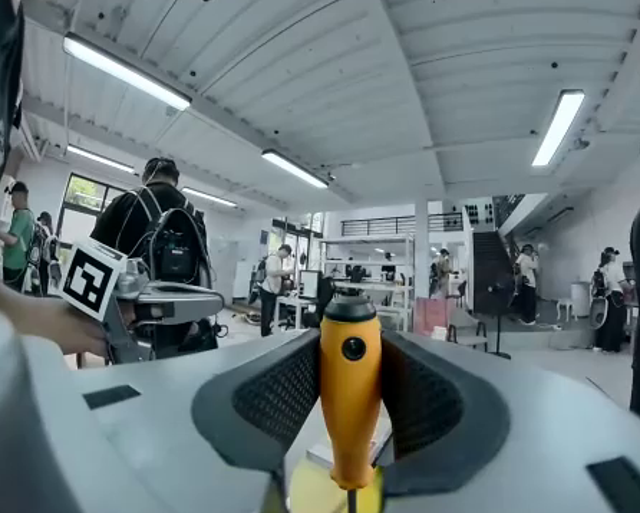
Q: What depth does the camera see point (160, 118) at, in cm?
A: 233.5 cm
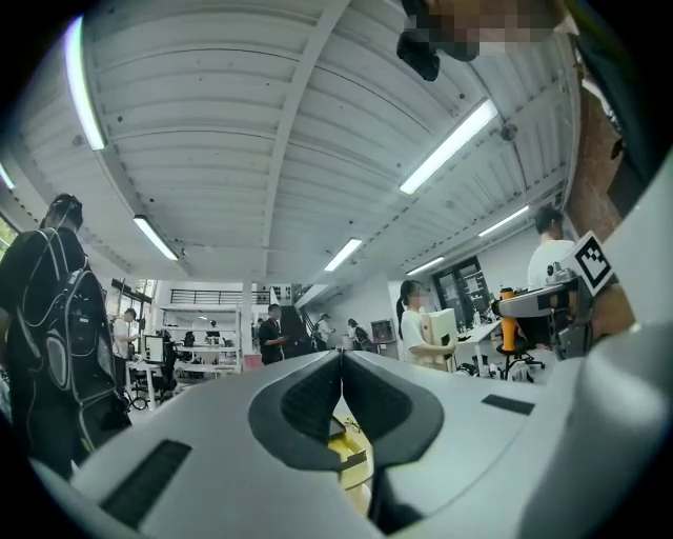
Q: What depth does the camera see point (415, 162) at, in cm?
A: 165.4 cm
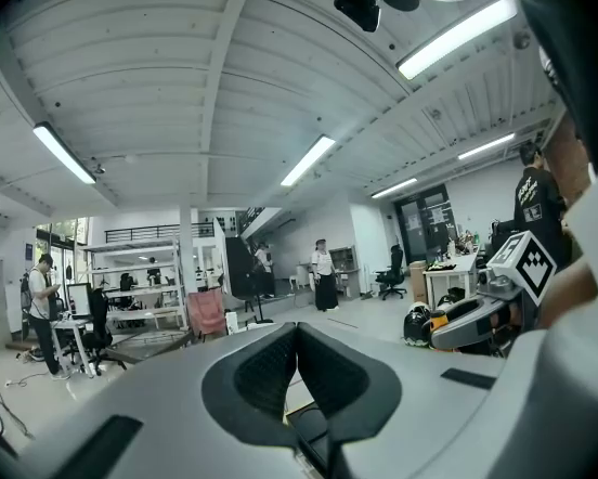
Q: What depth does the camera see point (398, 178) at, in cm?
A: 366.3 cm
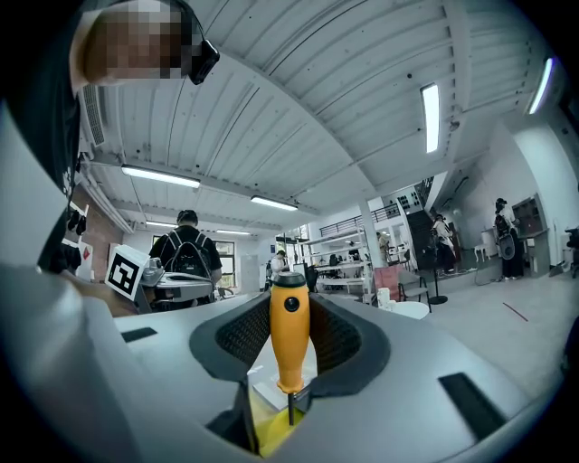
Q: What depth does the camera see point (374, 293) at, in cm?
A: 292.7 cm
